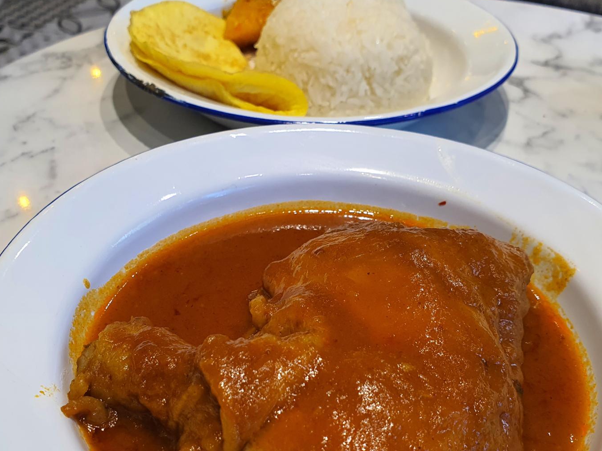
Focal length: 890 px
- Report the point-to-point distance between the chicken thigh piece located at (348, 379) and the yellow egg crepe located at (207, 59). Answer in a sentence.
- The real-world distance between the chicken thigh piece located at (348, 379) and the yellow egg crepe located at (207, 59) is approximately 10.6 in.
